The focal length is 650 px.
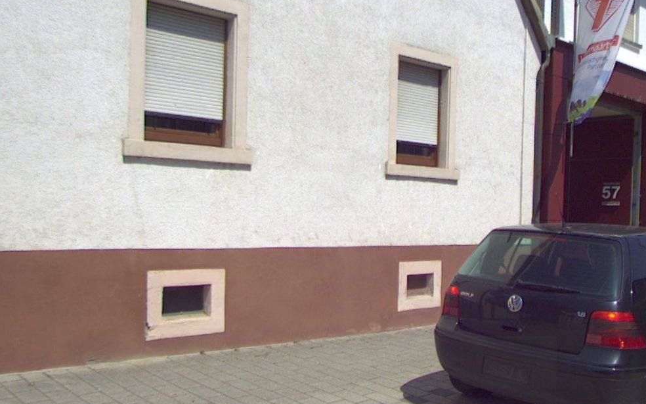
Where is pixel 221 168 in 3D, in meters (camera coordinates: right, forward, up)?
(-0.99, 6.48, 0.31)

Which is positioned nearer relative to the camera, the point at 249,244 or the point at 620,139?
the point at 249,244

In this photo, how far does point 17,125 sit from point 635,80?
1001cm

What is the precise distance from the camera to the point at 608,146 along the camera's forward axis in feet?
43.2

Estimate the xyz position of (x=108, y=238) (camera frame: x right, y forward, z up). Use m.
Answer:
(-1.87, 5.83, -0.31)

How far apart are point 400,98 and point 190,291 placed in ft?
11.5

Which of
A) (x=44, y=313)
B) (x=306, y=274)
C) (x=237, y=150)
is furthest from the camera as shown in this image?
(x=306, y=274)

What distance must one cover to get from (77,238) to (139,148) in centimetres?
93

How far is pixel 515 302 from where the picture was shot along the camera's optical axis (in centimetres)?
432

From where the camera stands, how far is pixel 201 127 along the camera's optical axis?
6.75 metres

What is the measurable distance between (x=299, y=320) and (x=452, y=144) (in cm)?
315

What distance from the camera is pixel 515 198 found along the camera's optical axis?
9333 millimetres

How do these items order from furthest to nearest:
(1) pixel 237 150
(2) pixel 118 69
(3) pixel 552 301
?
1. (1) pixel 237 150
2. (2) pixel 118 69
3. (3) pixel 552 301

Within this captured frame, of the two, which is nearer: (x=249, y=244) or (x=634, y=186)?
(x=249, y=244)

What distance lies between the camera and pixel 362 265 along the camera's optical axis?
298 inches

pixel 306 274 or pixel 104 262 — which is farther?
pixel 306 274

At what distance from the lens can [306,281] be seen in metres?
7.08

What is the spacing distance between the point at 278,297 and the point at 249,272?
43 cm

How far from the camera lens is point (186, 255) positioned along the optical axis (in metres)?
6.25

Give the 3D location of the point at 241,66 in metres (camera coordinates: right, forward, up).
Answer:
(-0.80, 6.59, 1.29)

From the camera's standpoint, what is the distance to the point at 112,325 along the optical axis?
5815 millimetres

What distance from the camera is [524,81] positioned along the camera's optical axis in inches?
372

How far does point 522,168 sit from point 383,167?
278cm
